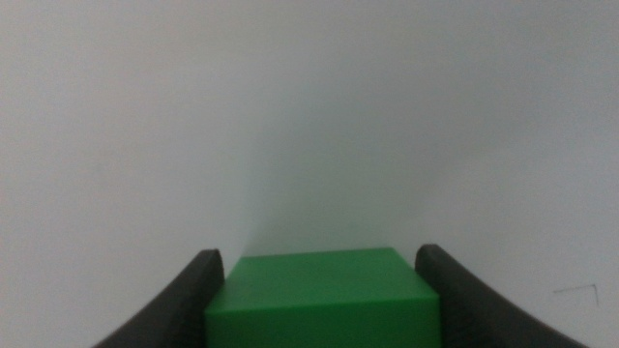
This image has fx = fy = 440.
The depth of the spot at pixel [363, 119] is 5.9 inches.
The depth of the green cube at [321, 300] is 3.9 inches.
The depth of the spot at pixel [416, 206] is 5.9 inches.
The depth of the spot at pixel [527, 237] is 6.0 inches.
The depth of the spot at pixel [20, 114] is 5.8 inches.
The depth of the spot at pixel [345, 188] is 5.9 inches.
